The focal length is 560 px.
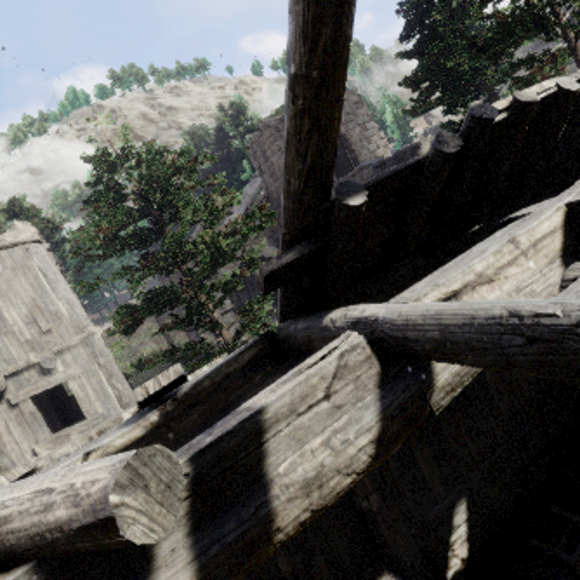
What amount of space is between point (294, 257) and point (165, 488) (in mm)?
2349

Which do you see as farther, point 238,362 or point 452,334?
point 238,362

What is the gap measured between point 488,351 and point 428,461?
4480 millimetres

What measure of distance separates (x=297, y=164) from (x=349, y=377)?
1.72 metres

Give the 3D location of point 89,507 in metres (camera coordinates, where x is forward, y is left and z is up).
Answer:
(3.10, 0.91, -1.00)

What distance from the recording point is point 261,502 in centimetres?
383

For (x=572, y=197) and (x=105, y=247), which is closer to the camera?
(x=572, y=197)

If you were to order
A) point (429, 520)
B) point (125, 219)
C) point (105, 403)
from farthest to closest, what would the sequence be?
point (125, 219) → point (105, 403) → point (429, 520)

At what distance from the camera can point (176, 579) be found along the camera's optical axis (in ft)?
12.0

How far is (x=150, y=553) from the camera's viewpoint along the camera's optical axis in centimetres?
367

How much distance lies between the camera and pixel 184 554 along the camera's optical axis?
3.69 metres

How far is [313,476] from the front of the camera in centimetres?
391

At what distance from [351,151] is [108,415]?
20402 millimetres

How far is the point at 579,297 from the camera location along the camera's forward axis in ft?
8.29

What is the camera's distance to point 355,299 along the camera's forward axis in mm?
6838

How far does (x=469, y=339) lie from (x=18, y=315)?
40.8ft

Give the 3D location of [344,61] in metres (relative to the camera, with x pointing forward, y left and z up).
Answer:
(3.76, -0.39, 1.63)

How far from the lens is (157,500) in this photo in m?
3.18

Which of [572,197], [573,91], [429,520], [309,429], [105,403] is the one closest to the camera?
[309,429]

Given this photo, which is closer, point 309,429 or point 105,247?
point 309,429

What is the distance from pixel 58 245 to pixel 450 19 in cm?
4368

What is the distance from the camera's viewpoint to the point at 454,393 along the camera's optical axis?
14.2 ft

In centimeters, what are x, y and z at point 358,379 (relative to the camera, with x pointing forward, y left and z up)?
(414, -52, -62)
